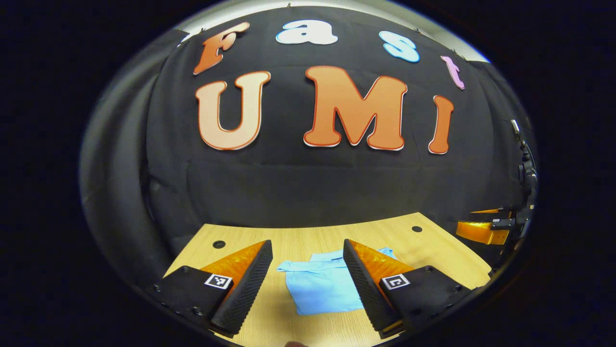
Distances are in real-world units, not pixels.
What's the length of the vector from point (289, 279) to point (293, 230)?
Roughly 28.7cm
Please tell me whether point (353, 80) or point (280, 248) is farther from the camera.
Point (280, 248)
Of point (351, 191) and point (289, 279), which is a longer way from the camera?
Point (351, 191)
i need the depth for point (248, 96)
Roughly 43.3cm
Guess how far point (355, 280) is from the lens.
Roughly 9.3cm
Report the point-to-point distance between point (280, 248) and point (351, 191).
Roughly 37.1cm
